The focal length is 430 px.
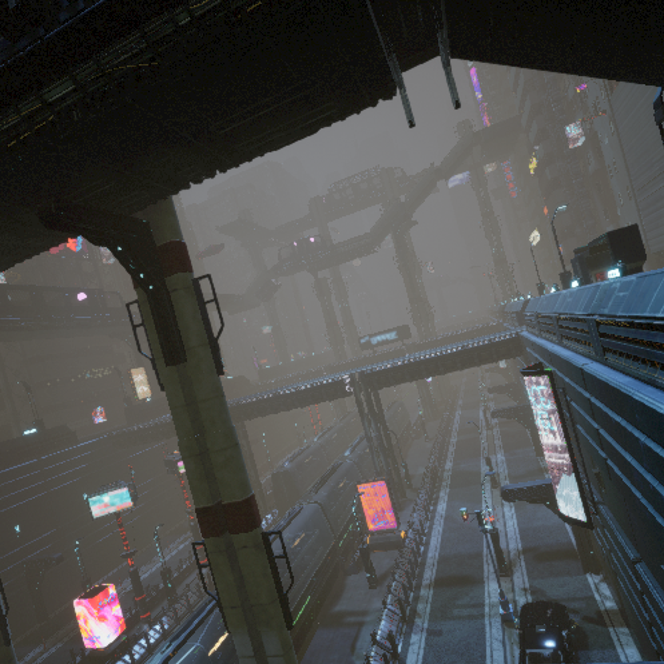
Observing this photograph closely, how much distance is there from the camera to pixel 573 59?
365 inches

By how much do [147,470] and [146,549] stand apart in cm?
786

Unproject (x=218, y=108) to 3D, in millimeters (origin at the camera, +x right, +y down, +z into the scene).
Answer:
(-2522, -4968, 9877)

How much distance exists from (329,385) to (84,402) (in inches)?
1476

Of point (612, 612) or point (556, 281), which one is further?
point (556, 281)

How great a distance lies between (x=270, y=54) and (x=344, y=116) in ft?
10.9

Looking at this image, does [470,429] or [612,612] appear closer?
[612,612]

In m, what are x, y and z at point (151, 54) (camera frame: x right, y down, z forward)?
(-3.32, -5.12, 8.25)

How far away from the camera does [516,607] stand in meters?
19.8

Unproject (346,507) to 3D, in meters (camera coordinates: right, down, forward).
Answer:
(1.17, 13.55, 32.42)

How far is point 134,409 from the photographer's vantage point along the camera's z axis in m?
48.1

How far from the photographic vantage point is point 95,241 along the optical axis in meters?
12.8

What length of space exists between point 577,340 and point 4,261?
19.9m

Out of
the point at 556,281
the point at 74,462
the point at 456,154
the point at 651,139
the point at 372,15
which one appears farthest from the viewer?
the point at 556,281

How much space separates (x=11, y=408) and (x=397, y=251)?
5645 cm

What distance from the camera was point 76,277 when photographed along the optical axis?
59316 millimetres

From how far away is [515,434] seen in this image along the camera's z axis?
45760mm

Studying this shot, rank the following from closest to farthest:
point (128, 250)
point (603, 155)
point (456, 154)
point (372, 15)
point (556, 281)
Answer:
point (372, 15) → point (128, 250) → point (603, 155) → point (456, 154) → point (556, 281)

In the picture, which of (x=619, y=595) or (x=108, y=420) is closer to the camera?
(x=619, y=595)

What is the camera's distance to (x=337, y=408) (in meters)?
67.3

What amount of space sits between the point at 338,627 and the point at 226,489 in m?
13.4

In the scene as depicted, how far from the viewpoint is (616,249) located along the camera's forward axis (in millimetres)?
16568

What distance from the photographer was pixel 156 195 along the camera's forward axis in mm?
13303
